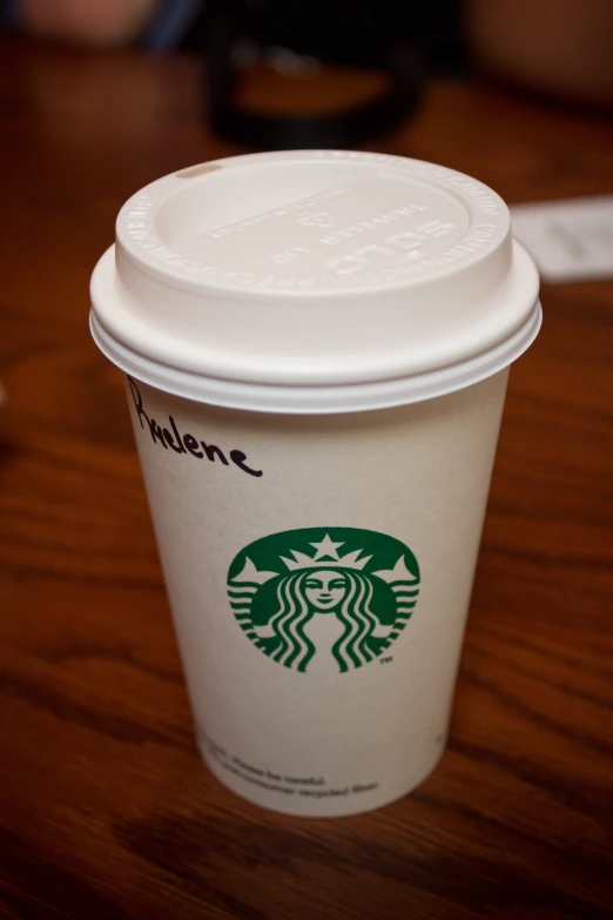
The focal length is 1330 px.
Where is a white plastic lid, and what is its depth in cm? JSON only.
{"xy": [314, 284], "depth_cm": 26.5}
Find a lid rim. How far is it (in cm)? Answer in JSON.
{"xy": [318, 391], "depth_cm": 26.1}
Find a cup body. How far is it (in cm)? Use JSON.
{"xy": [318, 584], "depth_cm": 29.4}
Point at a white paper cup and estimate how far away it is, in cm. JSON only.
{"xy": [317, 448], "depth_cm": 27.4}
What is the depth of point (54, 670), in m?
0.373
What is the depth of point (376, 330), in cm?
26.3
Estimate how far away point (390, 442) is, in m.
0.277
